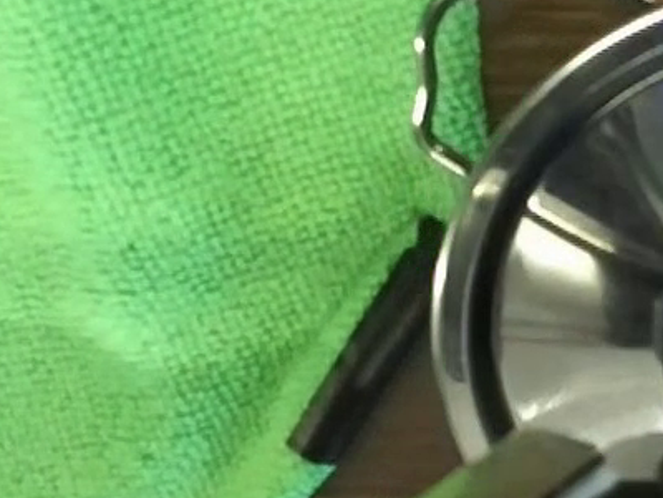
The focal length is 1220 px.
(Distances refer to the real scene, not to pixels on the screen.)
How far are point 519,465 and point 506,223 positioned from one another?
0.189ft

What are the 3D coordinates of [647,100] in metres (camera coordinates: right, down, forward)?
(0.043, -0.020, 0.162)

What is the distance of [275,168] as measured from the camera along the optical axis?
209mm

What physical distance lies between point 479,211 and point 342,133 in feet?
0.13

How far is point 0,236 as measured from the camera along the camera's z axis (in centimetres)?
22.5

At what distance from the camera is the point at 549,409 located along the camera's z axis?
0.600 feet

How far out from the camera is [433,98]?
0.657 feet

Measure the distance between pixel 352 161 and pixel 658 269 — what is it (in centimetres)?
6.0

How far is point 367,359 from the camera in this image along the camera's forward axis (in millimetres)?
215

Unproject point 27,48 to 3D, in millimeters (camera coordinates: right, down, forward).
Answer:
(-44, -30, 200)

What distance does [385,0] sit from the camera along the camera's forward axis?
19.7 centimetres

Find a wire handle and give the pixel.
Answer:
(426,57)

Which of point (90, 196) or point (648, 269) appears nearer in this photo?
point (648, 269)

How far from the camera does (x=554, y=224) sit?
6.79 inches

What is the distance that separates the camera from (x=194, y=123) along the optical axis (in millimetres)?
207

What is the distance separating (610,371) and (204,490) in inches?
3.57

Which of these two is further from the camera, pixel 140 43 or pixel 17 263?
pixel 17 263
